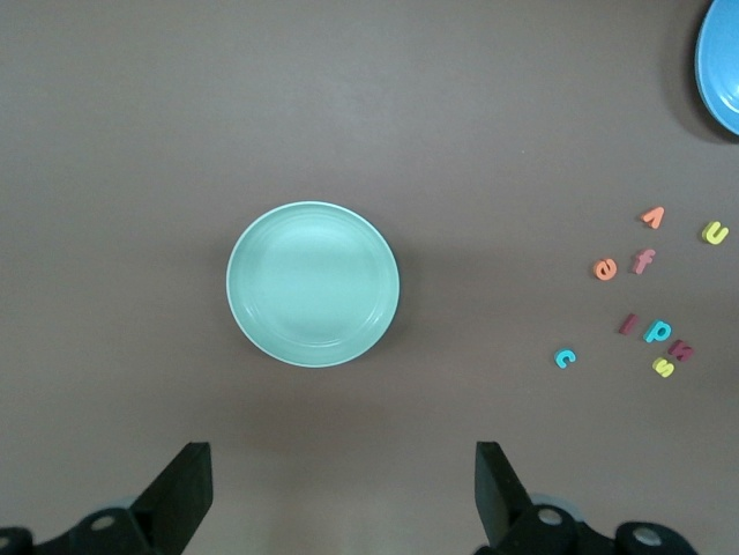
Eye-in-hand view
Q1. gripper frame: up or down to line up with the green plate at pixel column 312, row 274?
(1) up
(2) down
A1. 1

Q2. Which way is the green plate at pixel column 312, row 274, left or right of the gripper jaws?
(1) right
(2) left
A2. 2

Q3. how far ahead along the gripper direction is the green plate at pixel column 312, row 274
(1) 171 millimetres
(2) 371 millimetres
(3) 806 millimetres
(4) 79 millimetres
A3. 2

